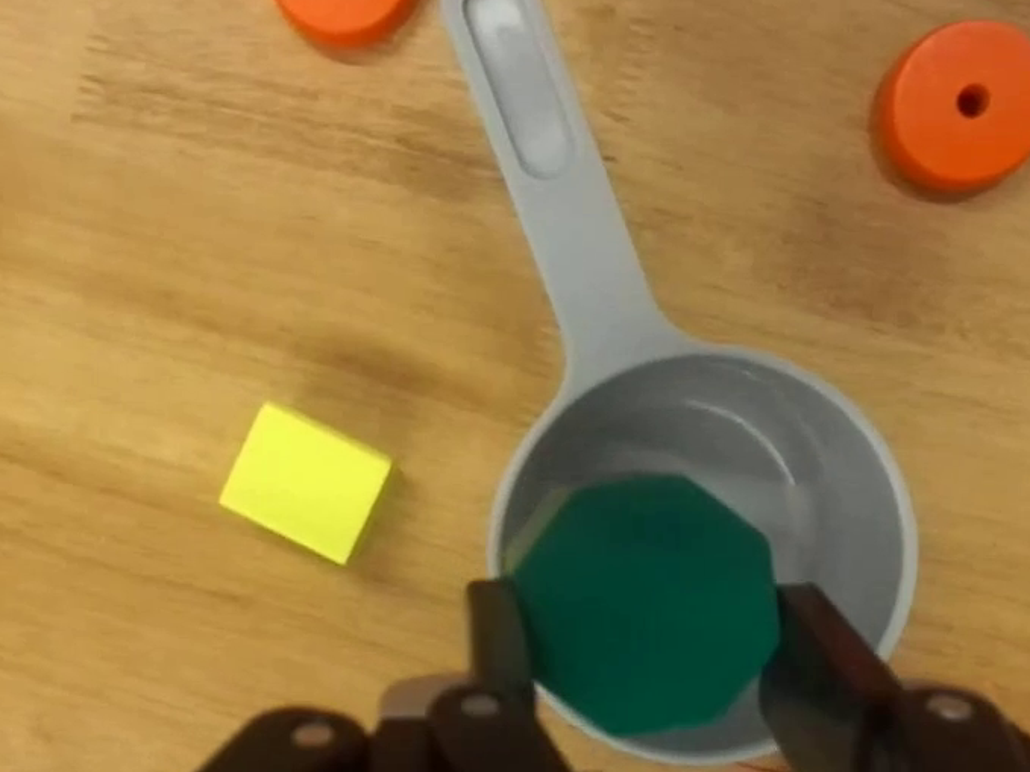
Set the gripper width for the green octagonal block at (642, 566): how wide is it? Reply in plain English. I'd put it at 3.7 cm.
Give the depth of the grey cup at (892, 473) relative to the camera. Reply in plain English. 21.5 cm from the camera.
Would you mind estimating how wide the yellow block at (305, 481) is? Reply in plain English. 3.5 cm, roughly.
What's nearer the camera in this picture, the yellow block at (305, 481) or the green octagonal block at (642, 566)? Reply in plain English. The green octagonal block is nearer the lens.
